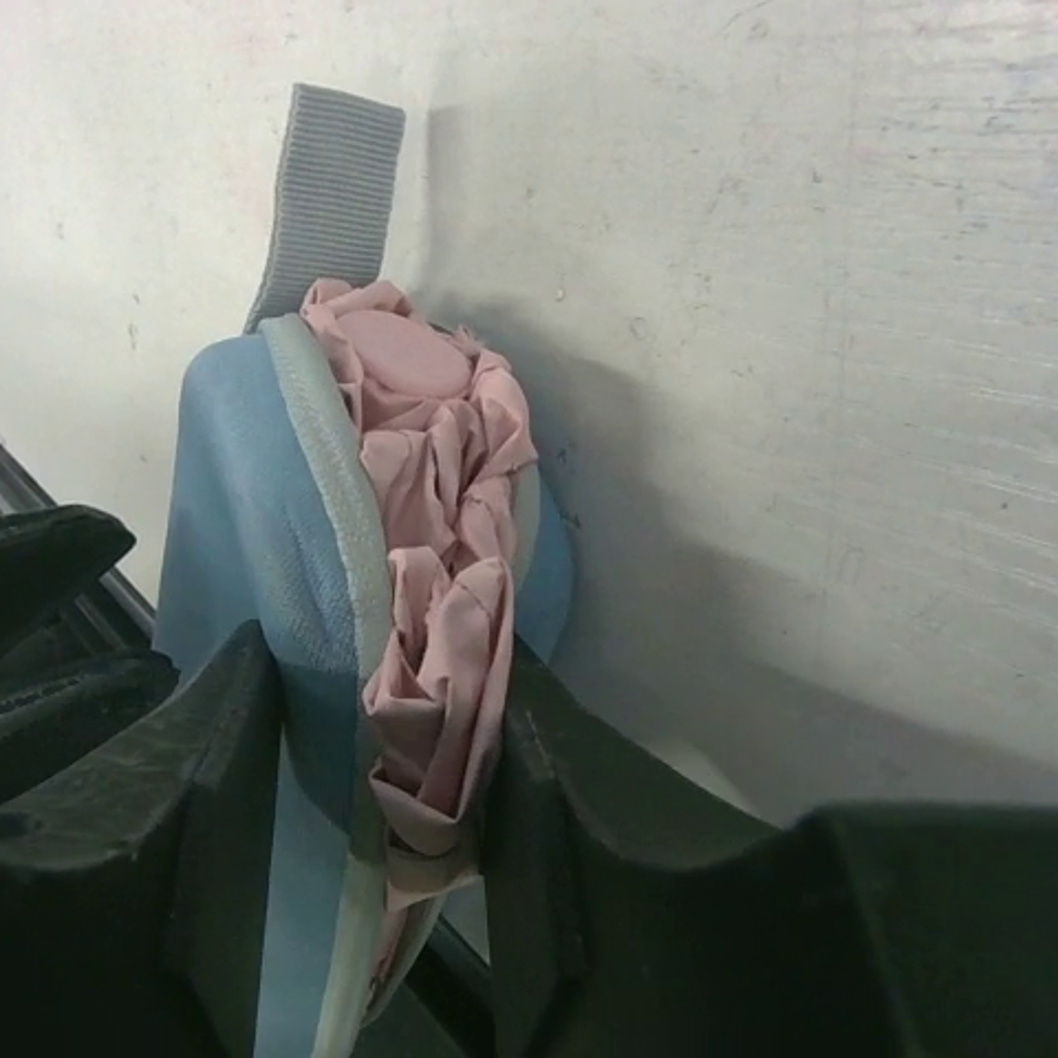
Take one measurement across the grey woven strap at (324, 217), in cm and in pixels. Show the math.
Physical size ≈ 1.9 cm
Edges: (276, 208), (386, 230)
Apparent size = √((386 − 276)² + (230 − 208)²) = 112 px
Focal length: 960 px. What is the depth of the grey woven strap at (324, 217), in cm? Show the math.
Depth = focal length × physical size ÷ apparent size = 960 × 1.9 ÷ 112 = 16.3 cm
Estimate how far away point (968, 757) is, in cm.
10.9
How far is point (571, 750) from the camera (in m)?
0.093
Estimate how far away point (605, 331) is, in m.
0.142
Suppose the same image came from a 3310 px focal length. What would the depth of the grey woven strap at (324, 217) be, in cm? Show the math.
Depth = focal length × physical size ÷ apparent size = 3310 × 1.9 ÷ 112 = 56.2 cm
